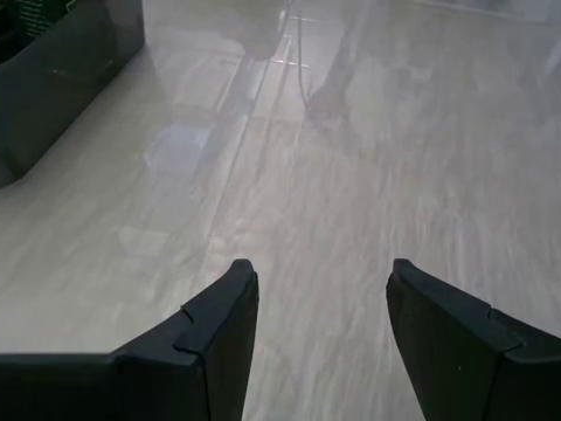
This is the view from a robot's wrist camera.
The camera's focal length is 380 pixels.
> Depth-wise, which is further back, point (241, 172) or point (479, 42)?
Point (479, 42)
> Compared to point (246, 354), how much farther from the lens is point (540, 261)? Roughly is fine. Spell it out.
Four inches
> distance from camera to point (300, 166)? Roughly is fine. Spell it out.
Nine inches
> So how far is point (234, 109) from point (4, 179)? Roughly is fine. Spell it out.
Six inches
